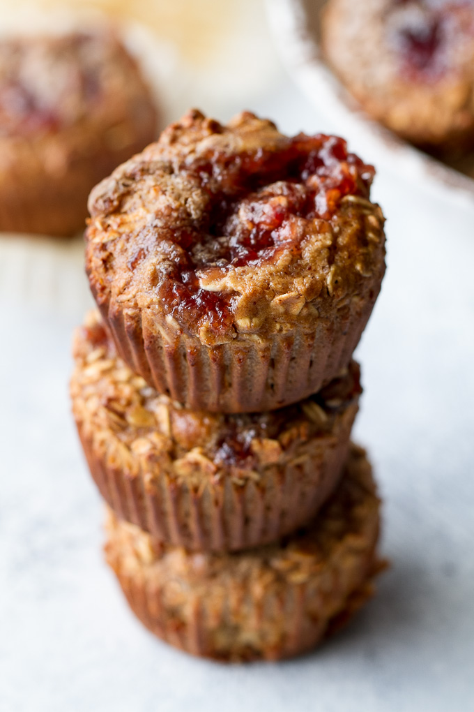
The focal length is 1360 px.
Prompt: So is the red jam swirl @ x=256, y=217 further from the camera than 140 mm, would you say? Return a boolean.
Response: true

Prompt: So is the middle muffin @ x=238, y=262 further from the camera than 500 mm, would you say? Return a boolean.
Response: false

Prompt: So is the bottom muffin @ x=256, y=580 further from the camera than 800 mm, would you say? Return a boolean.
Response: false

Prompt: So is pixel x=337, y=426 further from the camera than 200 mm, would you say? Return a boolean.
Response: true

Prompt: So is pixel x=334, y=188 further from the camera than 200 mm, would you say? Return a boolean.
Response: true

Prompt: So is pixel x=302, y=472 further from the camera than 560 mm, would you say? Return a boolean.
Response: false

